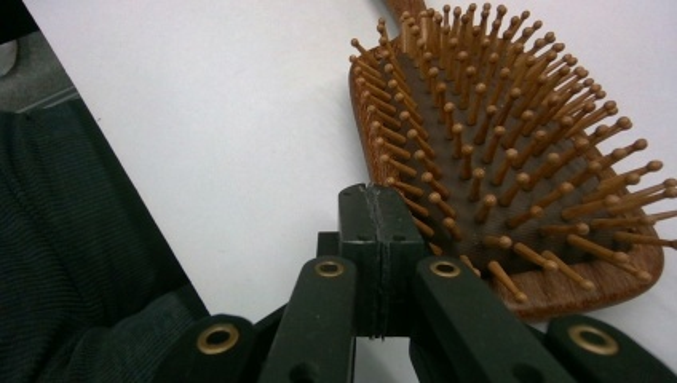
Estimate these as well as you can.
[request] Of the spot at pixel column 613, row 276 and the spot at pixel column 449, row 297, which lies nearer to the camera? Reply in plain English.
[reply] That would be the spot at pixel column 449, row 297.
[request] Let me know the depth of the spot at pixel column 467, row 59. Reply in plain English.
[reply] Estimated at 134 mm.
[request] Could you check which is nearer to the camera, the spot at pixel column 574, row 139 or the spot at pixel column 334, row 133? Reply in plain English.
[reply] Closer: the spot at pixel column 574, row 139
[request] Quick one: depth of the spot at pixel column 396, row 34? Reply in plain English.
[reply] Around 198 mm.
[request] How much distance separates the camera from the spot at pixel column 634, row 109? Reply in plain English.
[reply] The spot at pixel column 634, row 109 sits about 158 mm away.
